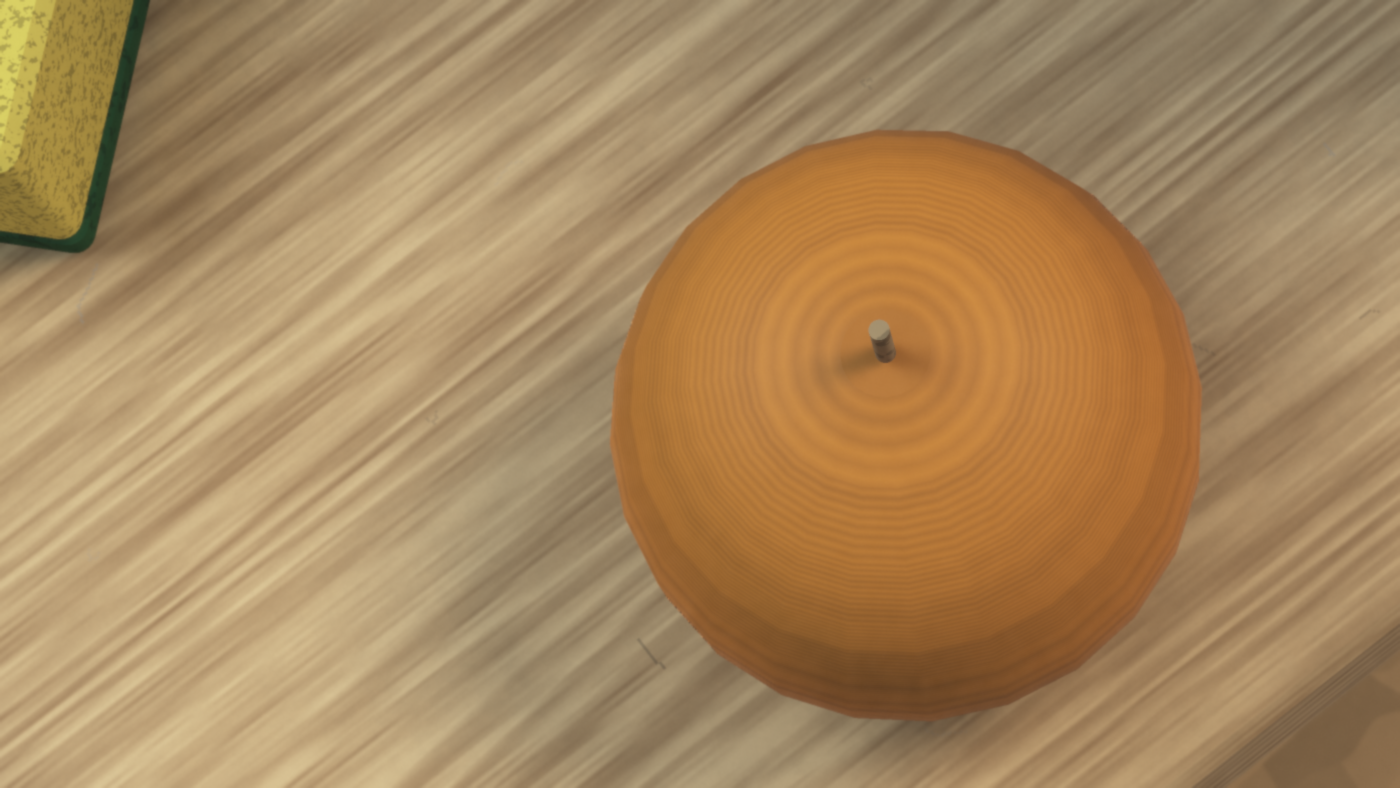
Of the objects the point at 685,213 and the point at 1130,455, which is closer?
the point at 1130,455

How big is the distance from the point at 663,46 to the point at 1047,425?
0.11 m

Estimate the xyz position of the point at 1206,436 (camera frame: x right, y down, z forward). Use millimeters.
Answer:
(69, 6, 509)

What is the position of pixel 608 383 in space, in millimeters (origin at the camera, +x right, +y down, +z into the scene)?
(-13, -1, 522)

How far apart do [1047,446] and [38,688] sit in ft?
0.52

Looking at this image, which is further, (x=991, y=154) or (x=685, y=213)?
(x=685, y=213)

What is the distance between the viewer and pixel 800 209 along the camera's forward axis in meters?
0.46

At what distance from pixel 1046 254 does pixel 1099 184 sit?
0.07 m

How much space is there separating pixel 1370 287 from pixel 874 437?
0.331 ft

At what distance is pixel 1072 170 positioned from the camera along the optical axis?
52.1 centimetres

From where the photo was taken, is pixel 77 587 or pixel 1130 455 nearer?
pixel 1130 455

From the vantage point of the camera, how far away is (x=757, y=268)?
0.45 meters

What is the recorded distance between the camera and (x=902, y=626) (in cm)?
44.9

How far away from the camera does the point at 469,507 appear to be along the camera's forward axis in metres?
0.52

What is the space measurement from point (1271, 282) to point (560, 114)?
104 millimetres

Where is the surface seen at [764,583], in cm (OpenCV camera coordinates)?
(0.8, 2.3, 45.2)

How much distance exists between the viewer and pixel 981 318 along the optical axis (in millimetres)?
446

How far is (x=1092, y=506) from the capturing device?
0.45 metres

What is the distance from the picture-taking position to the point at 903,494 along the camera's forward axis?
44.3cm

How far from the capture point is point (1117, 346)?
17.79 inches

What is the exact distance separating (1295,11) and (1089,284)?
0.09m
